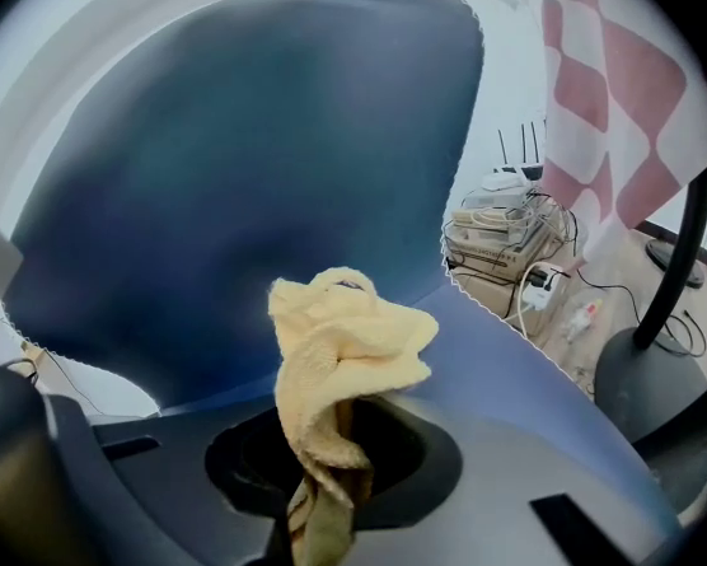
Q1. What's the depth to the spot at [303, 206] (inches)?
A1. Around 4.1 in

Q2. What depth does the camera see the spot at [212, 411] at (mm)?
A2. Around 140 mm

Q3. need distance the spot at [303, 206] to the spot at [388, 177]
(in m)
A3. Around 0.057 m

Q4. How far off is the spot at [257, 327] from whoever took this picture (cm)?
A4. Around 13.4 cm

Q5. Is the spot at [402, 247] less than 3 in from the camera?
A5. No

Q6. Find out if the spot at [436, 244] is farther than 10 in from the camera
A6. No

